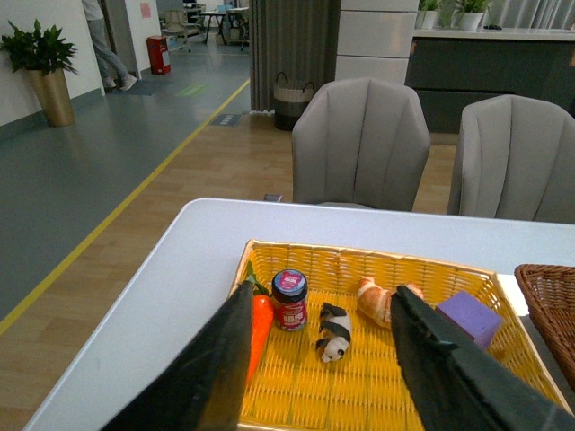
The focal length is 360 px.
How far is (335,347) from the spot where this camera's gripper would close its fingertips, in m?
0.375

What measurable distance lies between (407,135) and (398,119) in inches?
2.04

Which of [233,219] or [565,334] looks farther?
[233,219]

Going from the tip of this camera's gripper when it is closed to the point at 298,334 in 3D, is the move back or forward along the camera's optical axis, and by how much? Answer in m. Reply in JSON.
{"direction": "forward", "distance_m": 0.394}

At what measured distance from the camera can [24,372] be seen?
4.167 feet

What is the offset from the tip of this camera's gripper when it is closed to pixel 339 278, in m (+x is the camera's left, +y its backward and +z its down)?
(-0.073, -0.462, 0.071)

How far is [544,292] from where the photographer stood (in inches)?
21.32

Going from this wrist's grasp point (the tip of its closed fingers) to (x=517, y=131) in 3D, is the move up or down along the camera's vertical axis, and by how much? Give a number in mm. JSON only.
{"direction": "up", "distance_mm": 263}

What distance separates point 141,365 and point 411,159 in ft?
2.771

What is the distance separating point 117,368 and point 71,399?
5.7 centimetres

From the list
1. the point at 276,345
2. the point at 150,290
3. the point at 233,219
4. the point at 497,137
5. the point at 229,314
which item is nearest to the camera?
the point at 229,314

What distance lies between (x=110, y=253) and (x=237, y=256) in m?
1.436

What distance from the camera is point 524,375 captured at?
1.352 ft

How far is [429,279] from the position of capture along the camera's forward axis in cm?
54.8

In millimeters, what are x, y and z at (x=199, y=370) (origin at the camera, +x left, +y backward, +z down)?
(16, -66, 28)

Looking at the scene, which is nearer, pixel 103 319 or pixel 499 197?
pixel 103 319

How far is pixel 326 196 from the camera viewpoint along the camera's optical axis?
1.138 metres

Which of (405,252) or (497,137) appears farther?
(497,137)

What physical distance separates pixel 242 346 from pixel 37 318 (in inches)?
69.90

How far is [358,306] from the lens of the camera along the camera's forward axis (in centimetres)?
51.9

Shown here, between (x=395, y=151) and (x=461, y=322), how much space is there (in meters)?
0.677

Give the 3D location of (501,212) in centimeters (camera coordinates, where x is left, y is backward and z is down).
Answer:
(-62.1, -102.9, -2.3)

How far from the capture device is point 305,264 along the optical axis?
1.853ft

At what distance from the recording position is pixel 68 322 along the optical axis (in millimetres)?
1459

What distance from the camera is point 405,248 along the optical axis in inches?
27.53

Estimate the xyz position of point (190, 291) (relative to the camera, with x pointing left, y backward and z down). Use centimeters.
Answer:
(16.0, -59.3, 11.8)

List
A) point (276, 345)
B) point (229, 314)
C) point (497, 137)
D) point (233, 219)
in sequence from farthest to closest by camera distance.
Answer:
1. point (497, 137)
2. point (233, 219)
3. point (276, 345)
4. point (229, 314)
